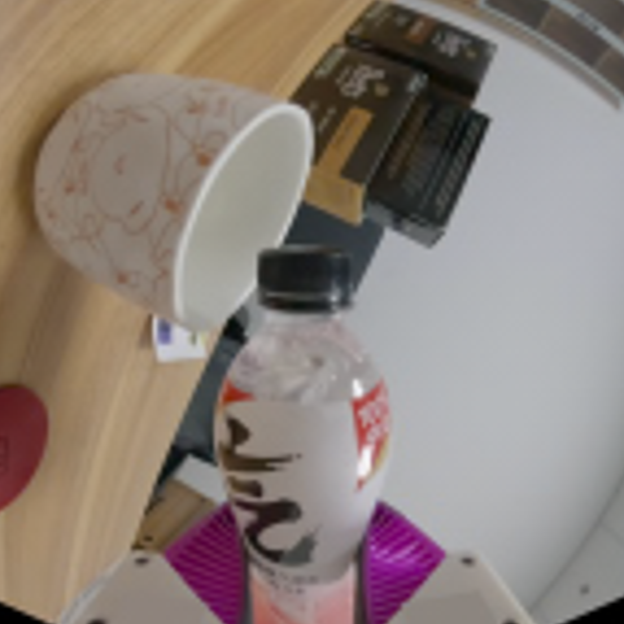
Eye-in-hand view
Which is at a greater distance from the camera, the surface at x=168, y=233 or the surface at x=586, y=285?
The surface at x=586, y=285
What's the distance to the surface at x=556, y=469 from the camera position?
1.443 meters
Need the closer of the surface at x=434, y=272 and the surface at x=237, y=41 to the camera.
The surface at x=237, y=41
